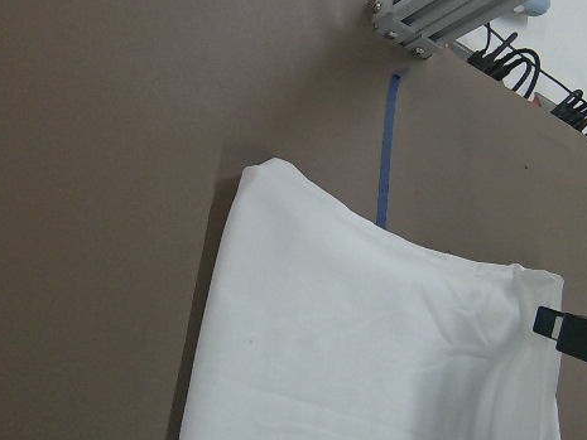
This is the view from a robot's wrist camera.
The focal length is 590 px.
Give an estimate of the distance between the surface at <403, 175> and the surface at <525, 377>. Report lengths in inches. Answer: 7.9 inches
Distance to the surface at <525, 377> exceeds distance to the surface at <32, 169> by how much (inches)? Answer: 7.7 inches
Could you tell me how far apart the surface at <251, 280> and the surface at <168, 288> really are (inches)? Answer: 2.1 inches
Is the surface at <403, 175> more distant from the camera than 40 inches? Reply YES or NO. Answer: NO
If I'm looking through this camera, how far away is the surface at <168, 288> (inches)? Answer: 13.6 inches
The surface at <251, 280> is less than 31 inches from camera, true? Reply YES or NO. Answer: YES
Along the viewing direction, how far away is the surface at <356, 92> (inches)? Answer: 18.5 inches
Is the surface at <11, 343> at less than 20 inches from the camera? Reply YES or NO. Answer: YES
